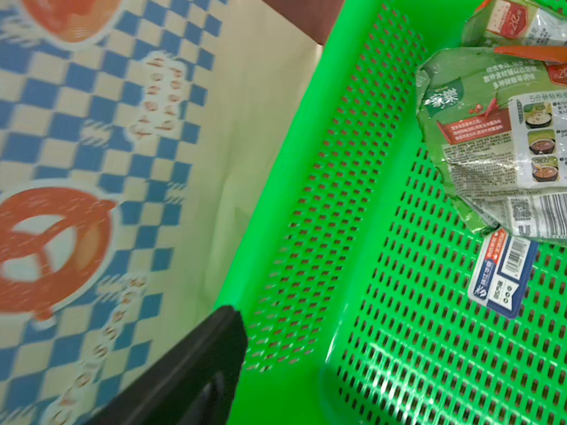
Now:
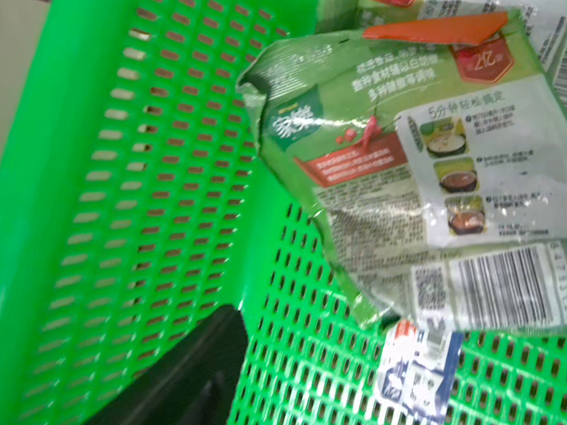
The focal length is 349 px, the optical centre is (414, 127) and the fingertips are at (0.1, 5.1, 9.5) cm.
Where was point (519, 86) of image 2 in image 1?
out of view
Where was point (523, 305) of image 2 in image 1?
out of view
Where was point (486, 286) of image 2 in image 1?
[558, 211]
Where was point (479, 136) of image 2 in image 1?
[560, 115]
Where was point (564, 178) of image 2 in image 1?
out of view
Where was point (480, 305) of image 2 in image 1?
[554, 221]
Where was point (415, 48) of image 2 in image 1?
[522, 62]
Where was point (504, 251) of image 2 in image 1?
out of view
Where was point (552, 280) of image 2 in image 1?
out of view
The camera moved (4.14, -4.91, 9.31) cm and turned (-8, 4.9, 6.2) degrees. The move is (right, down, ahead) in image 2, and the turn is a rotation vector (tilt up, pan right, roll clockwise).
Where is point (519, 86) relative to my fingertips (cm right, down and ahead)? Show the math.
Same point in image 1: out of view, so can't triangulate
Estimated depth: about 12.8 cm
Right of the camera = (x - centre x) * depth / focal length = (519 - 414) * 12.8 / 349 = 3.9 cm
Down from the camera = (y - centre y) * depth / focal length = (86 - 127) * 12.8 / 349 = -1.5 cm
Offset = (right, down, depth) - fingertips = (3.9, -1.5, 12.8) - (0.1, 5.1, 9.5) = (3.8, -6.6, 3.3) cm
Between the fingers? no
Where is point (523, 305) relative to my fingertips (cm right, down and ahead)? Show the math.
Same point in image 1: out of view, so can't triangulate
Estimated depth: about 12.8 cm
Right of the camera: about 4.0 cm
Down from the camera: about 6.1 cm
Offset = (right, down, depth) - fingertips = (4.0, 6.1, 12.8) - (0.1, 5.1, 9.5) = (3.9, 1.0, 3.3) cm
Between the fingers? no
